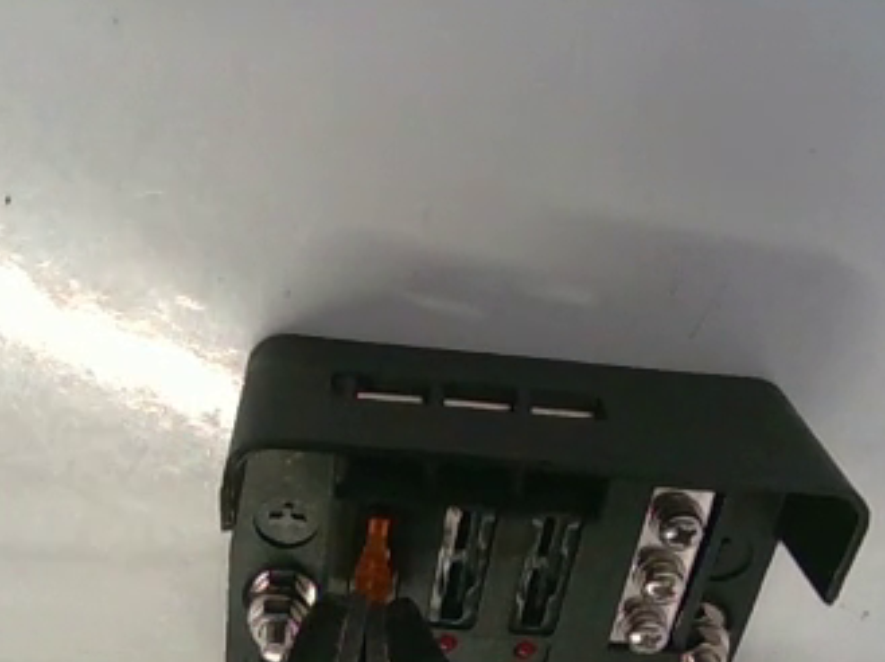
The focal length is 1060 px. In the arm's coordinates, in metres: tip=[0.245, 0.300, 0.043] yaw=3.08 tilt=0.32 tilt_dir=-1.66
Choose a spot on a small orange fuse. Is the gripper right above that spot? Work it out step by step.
Small orange fuse: pixel (372, 577)
Going straight down, the gripper lands at: (345, 577)
Gap right in the image ~ 0.004 m
Gap up in the image ~ 0.003 m
Image right, in the arm's axes = (cos(yaw), sin(yaw)) = (cos(3.08), sin(3.08)) = (-0.998, 0.062)
Image up, in the arm's axes = (-sin(yaw), cos(yaw)) = (-0.062, -0.998)
Move = gap right * image right + gap up * image up = 0.004 * (-0.998, 0.062) + 0.003 * (-0.062, -0.998) = (-0.004, -0.003) m
Goal = tip + move = (0.245, 0.300) + (-0.004, -0.003) = (0.241, 0.297) m
Distance to move = sqrt((-0.004)**2 + (-0.003)**2) = 0.005 m
Lined up (within 0.02 m)? 0.005 < 0.02, so yes
